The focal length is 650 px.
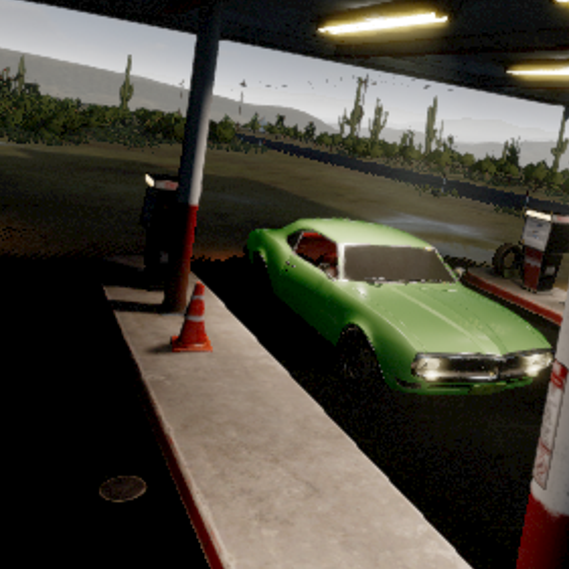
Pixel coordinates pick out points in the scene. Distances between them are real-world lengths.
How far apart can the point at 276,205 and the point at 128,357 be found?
13923 millimetres

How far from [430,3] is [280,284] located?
416 centimetres

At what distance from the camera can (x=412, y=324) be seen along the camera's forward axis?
6604 millimetres

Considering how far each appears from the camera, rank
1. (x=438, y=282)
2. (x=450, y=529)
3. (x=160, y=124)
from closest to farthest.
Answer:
(x=450, y=529) < (x=438, y=282) < (x=160, y=124)

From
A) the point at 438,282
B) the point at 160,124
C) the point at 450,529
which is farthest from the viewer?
the point at 160,124

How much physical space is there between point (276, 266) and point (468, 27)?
4.10 meters

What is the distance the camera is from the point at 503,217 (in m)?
24.5

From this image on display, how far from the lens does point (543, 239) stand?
1169 cm

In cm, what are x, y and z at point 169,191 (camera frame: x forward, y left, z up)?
(867, 152, 128)

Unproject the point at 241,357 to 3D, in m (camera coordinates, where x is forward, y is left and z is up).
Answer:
(7.22, 0.44, -0.74)

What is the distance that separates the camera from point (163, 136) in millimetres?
49393

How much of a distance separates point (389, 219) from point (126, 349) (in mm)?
14643

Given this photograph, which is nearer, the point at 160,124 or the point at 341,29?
the point at 341,29

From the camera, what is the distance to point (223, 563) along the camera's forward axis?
417cm

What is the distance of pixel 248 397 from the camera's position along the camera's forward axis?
248 inches

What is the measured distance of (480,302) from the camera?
7643 millimetres

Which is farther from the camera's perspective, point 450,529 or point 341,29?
point 341,29

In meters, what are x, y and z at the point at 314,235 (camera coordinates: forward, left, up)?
(10.01, -0.49, 0.79)

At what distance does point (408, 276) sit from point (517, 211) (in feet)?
62.4

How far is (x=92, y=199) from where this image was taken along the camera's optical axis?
1715cm

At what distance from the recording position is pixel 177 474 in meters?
5.16

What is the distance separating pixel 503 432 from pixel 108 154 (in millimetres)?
28950
